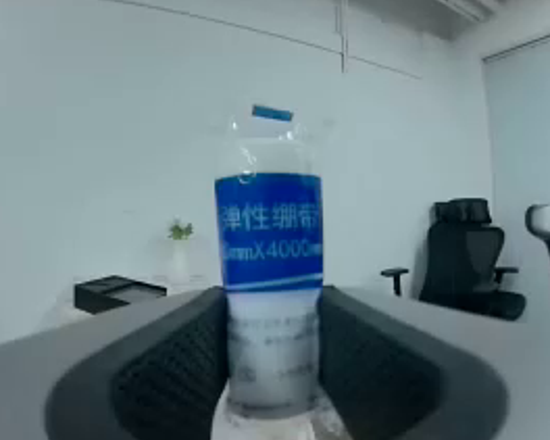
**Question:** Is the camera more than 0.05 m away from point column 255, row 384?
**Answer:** Yes

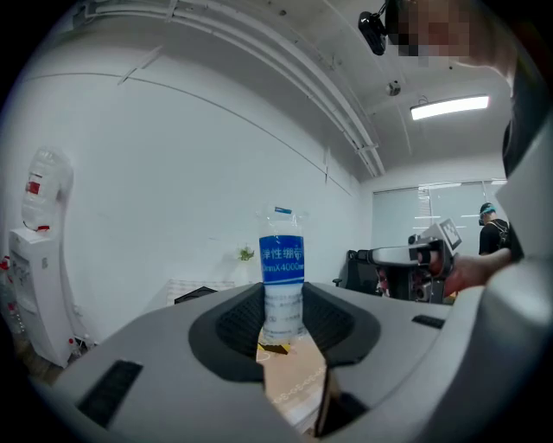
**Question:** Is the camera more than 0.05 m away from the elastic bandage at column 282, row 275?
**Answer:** Yes

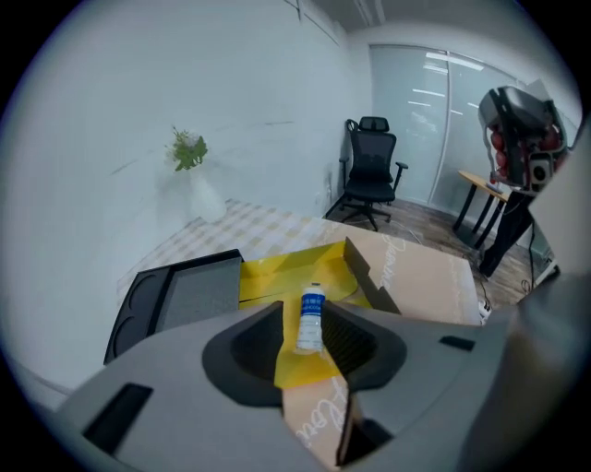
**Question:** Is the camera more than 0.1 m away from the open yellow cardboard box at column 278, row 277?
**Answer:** Yes

